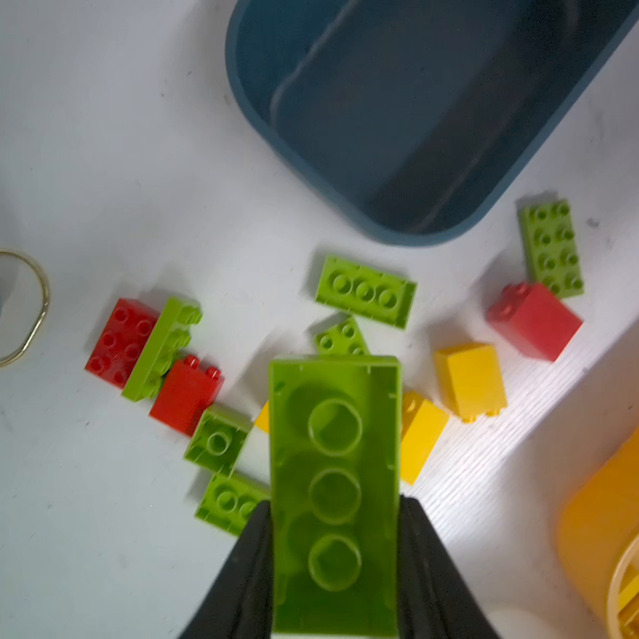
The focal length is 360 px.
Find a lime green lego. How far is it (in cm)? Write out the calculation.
Location: (334, 469)
Opposite edges: (270, 496), (399, 497)
Apparent span = √((399 − 270)² + (497 − 496)²) = 129 px
Real span ≈ 3.2 cm
Distance = focal length × real span ÷ apparent span = 360 × 3.2 ÷ 129 = 8.9 cm
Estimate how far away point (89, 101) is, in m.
0.244
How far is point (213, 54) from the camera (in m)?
0.247
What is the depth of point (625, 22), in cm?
19.0
